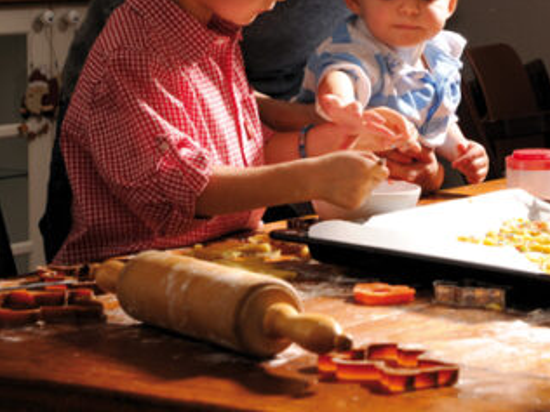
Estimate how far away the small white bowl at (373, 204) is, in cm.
153.1
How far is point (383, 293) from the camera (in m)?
1.22
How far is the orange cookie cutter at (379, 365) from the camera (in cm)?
97.3
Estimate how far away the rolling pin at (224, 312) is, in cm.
105.2
